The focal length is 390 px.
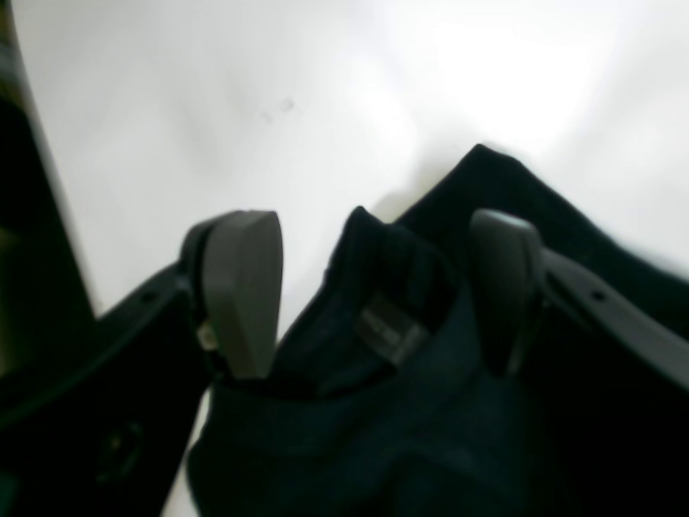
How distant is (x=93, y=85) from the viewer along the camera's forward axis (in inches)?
13.04

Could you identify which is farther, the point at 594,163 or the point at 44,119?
the point at 44,119

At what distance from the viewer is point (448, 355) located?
203 mm

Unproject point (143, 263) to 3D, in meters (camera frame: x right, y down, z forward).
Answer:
(-0.140, 0.004, 0.286)

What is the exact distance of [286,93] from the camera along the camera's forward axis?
27.2cm

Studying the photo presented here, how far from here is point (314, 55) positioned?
0.270 metres

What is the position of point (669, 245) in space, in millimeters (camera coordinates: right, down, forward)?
(164, -6, 186)

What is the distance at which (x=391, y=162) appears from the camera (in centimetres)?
24.0

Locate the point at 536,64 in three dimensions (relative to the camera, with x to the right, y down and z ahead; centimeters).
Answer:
(11.2, -11.3, 22.1)

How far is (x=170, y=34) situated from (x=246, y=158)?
0.434 ft

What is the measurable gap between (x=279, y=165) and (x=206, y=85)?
0.092 meters

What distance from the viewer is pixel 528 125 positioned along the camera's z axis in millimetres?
217

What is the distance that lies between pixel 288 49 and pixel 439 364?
0.763ft

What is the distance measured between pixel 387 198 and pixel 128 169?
0.201 metres

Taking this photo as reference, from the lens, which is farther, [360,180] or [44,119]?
[44,119]

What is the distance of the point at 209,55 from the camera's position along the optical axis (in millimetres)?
299

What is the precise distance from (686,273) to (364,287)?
0.531ft

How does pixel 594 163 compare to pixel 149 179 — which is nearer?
pixel 594 163

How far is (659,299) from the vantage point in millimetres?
183

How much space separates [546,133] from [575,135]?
0.015m

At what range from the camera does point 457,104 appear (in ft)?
0.763
